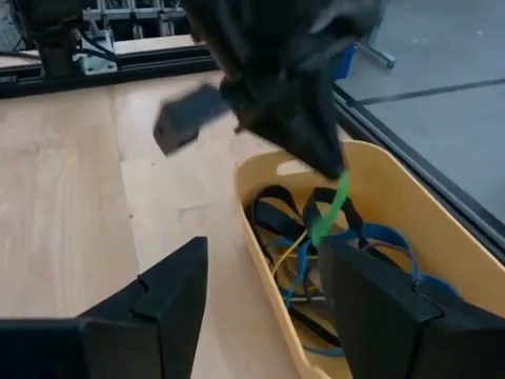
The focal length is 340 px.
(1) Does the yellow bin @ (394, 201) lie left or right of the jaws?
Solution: Right
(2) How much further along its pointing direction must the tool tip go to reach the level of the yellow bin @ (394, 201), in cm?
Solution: Around 17.9 cm
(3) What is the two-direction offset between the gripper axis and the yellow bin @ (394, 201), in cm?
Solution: Right: 13.2 cm, down: 5.6 cm
